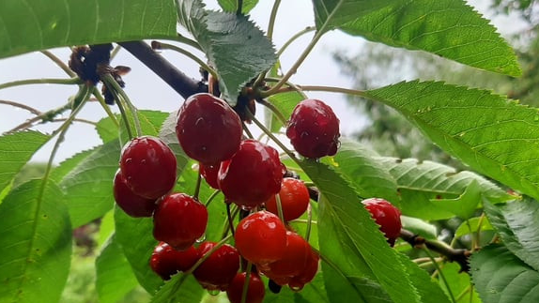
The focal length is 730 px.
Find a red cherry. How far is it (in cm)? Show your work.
Position in the image: (208, 128)
Edge pixels: (190, 97), (225, 159)
Span in the image = √((225 − 190)² + (159 − 97)²) = 71 px
True span ≈ 2.1 cm
Distance from the camera = focal length × true span ÷ span in the image = 730 × 2.1 ÷ 71 = 21.6 cm
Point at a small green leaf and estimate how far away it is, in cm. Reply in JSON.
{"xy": [497, 140], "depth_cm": 24.8}
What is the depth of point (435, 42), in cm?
24.3
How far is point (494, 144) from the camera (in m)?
0.249
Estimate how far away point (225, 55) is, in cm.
18.6
